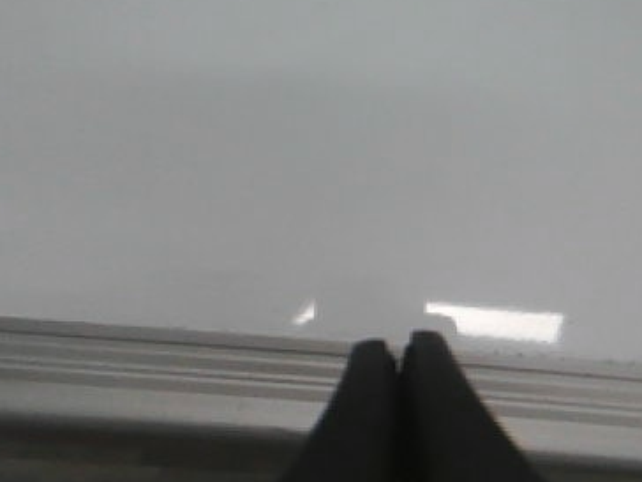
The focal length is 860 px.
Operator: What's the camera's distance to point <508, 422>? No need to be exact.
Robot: 174 millimeters
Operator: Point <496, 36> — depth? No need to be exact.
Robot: 181 millimeters
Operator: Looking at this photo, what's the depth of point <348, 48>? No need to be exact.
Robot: 182 millimeters
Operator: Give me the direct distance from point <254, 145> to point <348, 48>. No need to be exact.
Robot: 29 millimeters
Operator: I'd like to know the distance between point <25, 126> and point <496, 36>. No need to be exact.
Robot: 100 millimeters
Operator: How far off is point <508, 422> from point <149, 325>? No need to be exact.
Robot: 75 millimeters
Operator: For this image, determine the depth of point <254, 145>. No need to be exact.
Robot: 183 millimeters
